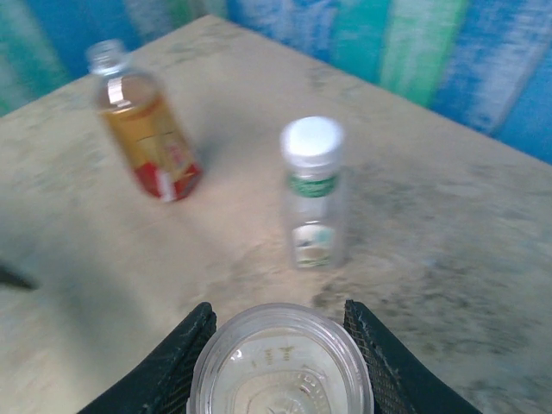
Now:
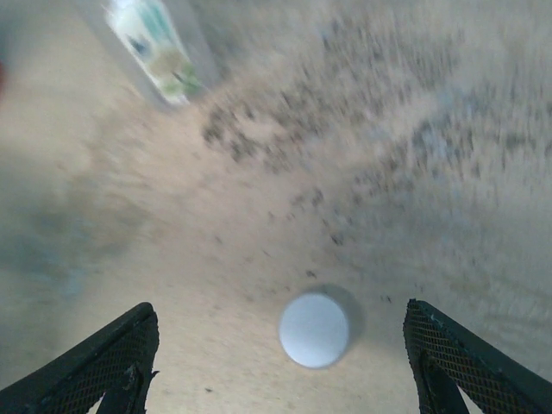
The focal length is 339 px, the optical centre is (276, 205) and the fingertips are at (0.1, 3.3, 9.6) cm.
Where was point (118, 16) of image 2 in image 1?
[300, 229]
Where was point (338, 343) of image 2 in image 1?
out of view
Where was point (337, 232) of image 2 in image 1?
out of view
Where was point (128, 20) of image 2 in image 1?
[305, 232]
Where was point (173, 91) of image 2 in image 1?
[307, 262]
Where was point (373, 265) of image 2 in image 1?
out of view
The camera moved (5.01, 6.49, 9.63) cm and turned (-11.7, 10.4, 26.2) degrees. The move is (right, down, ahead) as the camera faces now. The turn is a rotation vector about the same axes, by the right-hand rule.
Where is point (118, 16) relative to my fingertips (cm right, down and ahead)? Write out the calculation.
In image 1: (300, 229)
Lens distortion: small
Corrected for the turn = (300, 229) rotated by (11.7, -10.4, -26.2) degrees = (233, 162)
Parallax in y = 162 - 16 = 146 px
Pixels from centre = 162 - 205 = -43 px
Depth = (focal length * move down - pixels from centre * move ahead) / parallax = (339 * 6.49 - (-43) * 9.63) / 146 = (2200.11 - (-414.09)) / 146 = 2614.2 / 146 = 17.9 cm
Right of the camera = (x - centre x) * depth / focal length = (118 - 276) * 17.9 / 339 = -8.3 cm
Down from the camera = (y - centre y) * depth / focal length = (16 - 205) * 17.9 / 339 = -10.0 cm
Offset = (right, down, depth) - fingertips = (-8.3, -10.0, 17.9) - (0.1, 3.3, 9.6) = (-8.4, -13.3, 8.3) cm
Between the fingers? no
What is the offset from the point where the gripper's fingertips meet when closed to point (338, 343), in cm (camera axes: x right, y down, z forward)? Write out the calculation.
In image 1: out of view, so can't triangulate
Depth by eye ~ 17.3 cm
Right of the camera = (x - centre x) * depth / focal length = (338 - 276) * 17.3 / 339 = 3.2 cm
Down from the camera = (y - centre y) * depth / focal length = (343 - 205) * 17.3 / 339 = 7.0 cm
Offset = (right, down, depth) - fingertips = (3.2, 7.0, 17.3) - (0.1, 3.3, 9.6) = (3.1, 3.7, 7.7) cm
Between the fingers? no
